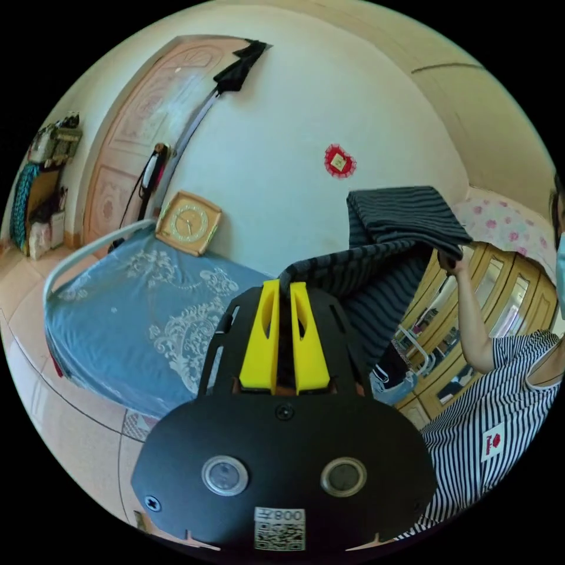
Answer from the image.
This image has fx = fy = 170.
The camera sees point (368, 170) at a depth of 1134 millimeters.
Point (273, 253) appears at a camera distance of 1447 millimeters.
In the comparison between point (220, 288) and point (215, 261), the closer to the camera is point (220, 288).
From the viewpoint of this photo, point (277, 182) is 1128 millimeters away.
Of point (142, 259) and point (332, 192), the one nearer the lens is point (142, 259).
